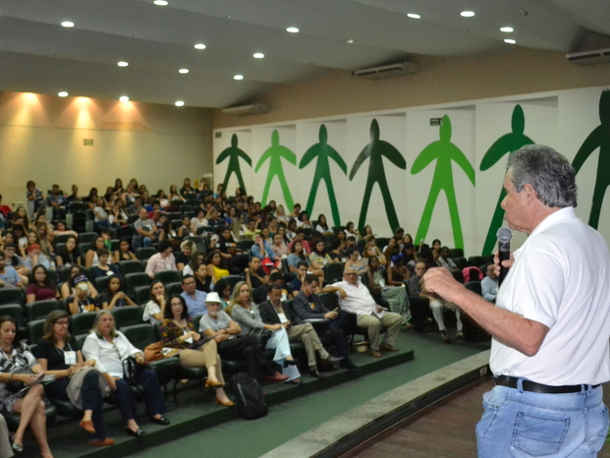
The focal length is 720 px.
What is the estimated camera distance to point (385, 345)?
8.21m

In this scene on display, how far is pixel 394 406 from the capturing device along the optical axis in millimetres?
4605

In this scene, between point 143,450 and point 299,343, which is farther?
point 299,343

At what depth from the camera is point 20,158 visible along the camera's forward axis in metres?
16.1

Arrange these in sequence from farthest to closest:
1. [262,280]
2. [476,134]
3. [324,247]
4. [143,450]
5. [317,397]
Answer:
[476,134], [324,247], [262,280], [317,397], [143,450]

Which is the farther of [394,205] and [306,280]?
[394,205]

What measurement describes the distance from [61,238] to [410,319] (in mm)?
5078

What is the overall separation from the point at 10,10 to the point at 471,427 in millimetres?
8059

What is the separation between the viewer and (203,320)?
21.1 feet

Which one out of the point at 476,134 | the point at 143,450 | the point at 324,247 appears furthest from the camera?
the point at 476,134

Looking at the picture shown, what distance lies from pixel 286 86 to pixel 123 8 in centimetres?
808

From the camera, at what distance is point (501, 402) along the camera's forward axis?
1.96m

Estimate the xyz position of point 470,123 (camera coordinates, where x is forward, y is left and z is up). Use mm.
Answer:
(13861, -3139, 2014)

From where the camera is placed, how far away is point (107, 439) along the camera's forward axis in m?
5.12

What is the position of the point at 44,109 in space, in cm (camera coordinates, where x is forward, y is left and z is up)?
(1652, 611, 280)

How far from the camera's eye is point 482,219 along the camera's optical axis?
13.6 metres

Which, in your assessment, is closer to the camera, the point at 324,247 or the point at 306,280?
the point at 306,280

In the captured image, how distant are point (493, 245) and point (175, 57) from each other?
689 centimetres

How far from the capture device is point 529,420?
1920 mm

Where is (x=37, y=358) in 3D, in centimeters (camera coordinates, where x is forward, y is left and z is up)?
(527, 200, -97)

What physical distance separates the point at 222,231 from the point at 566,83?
20.7ft

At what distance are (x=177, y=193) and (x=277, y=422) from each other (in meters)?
12.4

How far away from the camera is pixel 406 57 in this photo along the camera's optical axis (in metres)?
14.4
